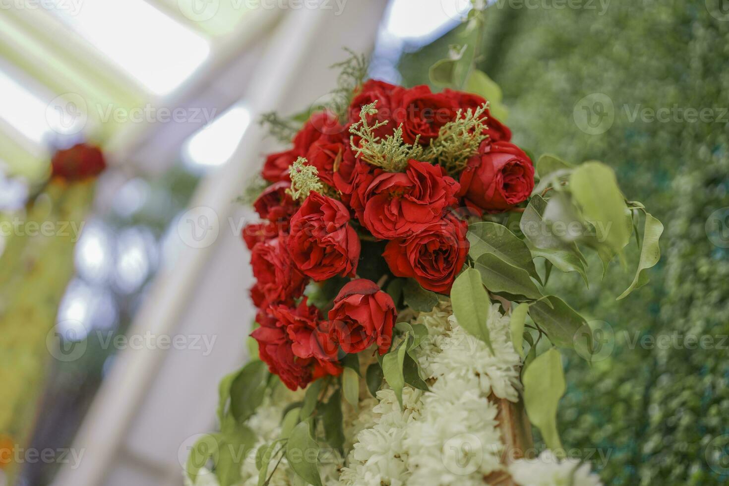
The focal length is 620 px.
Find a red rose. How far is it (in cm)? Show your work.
Position in the image: (407, 200)
Edges: (361, 222), (452, 178)
Apparent size = √((452 − 361)² + (222 − 178)²) = 101 px
Actual size ≈ 6.7 cm
Depth = focal length × actual size / apparent size = 620 × 6.7 / 101 = 41.1 cm
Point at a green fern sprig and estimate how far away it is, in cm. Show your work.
Position in the image: (381, 147)
Edges: (353, 124), (422, 159)
Apparent size = √((422 − 353)² + (159 − 124)²) = 77 px
Actual size ≈ 5.3 cm
Depth = focal length × actual size / apparent size = 620 × 5.3 / 77 = 42.7 cm
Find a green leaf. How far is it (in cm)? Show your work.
Position in the image: (544, 395)
Edges: (544, 353), (547, 447)
Apparent size = √((547 − 544)² + (447 − 353)²) = 94 px
Actual size ≈ 5.3 cm
Depth = focal length × actual size / apparent size = 620 × 5.3 / 94 = 35.0 cm
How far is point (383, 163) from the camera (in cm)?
43.0
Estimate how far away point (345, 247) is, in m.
0.406
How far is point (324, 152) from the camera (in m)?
0.451
